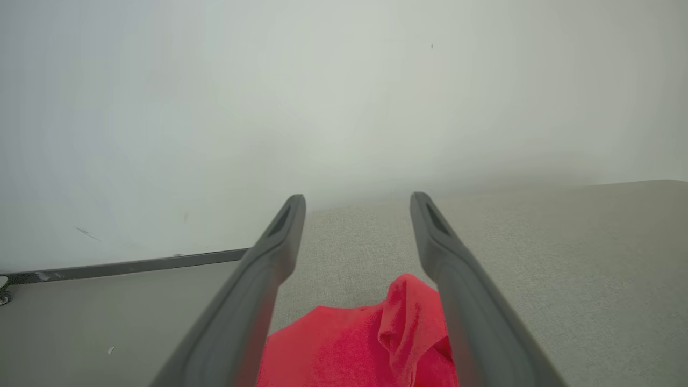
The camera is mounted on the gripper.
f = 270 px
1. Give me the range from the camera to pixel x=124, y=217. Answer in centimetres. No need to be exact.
approx. 71 centimetres
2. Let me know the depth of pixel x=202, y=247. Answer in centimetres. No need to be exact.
approx. 79 centimetres
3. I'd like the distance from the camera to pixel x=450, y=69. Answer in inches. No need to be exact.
approx. 20 inches
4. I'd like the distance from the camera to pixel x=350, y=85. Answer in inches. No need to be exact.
approx. 20 inches
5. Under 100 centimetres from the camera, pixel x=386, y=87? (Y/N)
Y
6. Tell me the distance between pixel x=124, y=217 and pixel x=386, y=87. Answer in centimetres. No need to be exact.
approx. 76 centimetres
